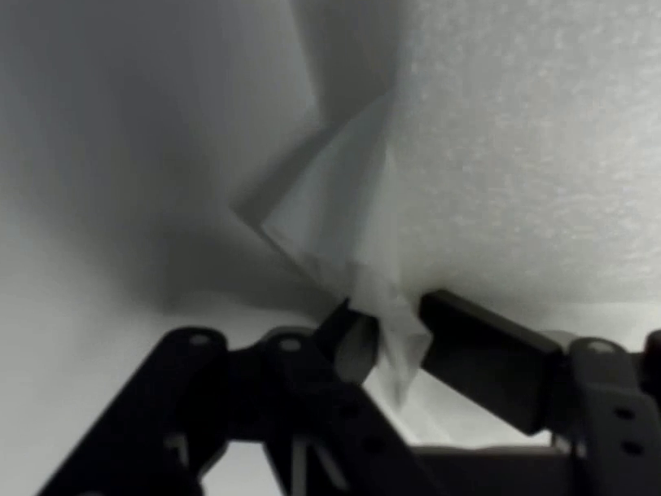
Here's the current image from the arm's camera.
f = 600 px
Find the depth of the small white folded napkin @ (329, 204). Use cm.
Approx. 15.0 cm.
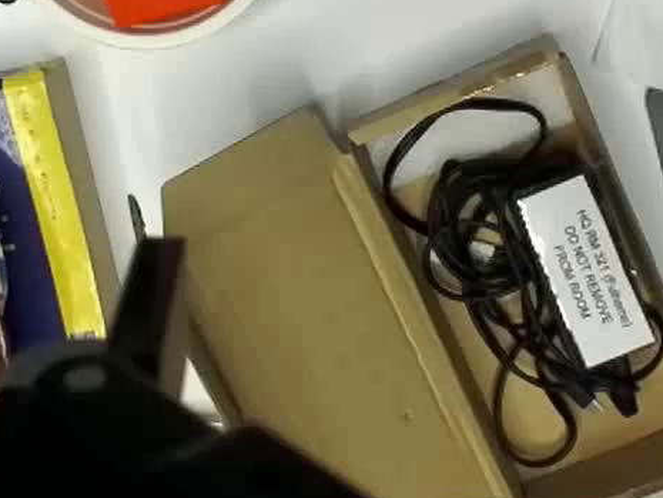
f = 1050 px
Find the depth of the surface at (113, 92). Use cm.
Approx. 60.9 cm.
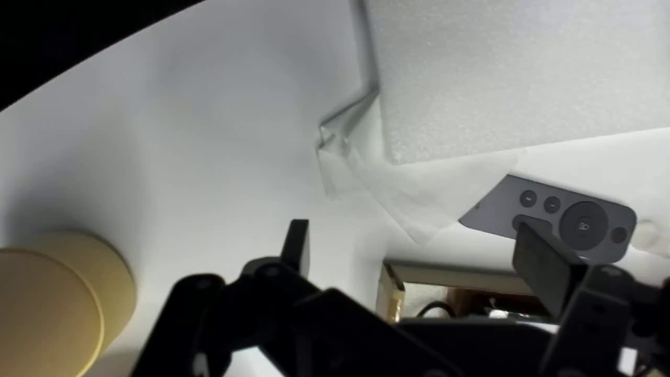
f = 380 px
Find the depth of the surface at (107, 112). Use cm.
Approx. 27.2 cm.
